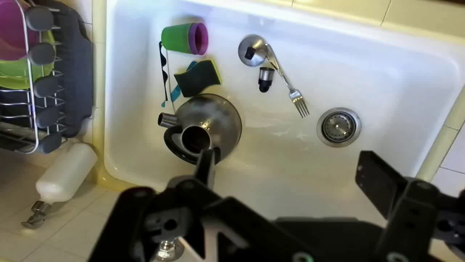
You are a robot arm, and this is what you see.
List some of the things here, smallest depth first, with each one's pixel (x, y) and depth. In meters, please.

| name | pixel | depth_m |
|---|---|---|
| purple plastic cup | [12, 44] | 0.508 |
| dish rack | [40, 117] | 0.552 |
| green bowl | [13, 75] | 0.553 |
| white soap dispenser | [60, 182] | 0.583 |
| green plastic cup | [192, 38] | 0.645 |
| metal kettle | [205, 121] | 0.656 |
| metal kettle lid | [253, 51] | 0.661 |
| purple plastic cup | [198, 39] | 0.672 |
| black silver bottle stopper | [266, 74] | 0.673 |
| metal fork | [295, 95] | 0.692 |
| green sponge | [204, 74] | 0.708 |
| metal sink strainer | [339, 127] | 0.711 |

